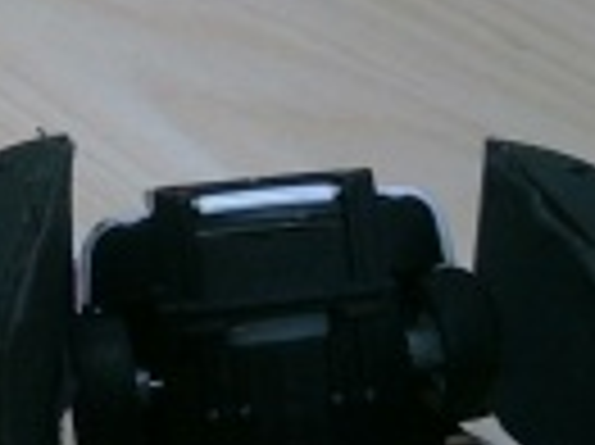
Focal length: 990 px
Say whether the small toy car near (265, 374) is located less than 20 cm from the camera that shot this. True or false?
True

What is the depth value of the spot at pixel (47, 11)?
19.6 cm

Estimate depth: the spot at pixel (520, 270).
9.2 cm

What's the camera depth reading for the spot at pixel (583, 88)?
20.4 cm

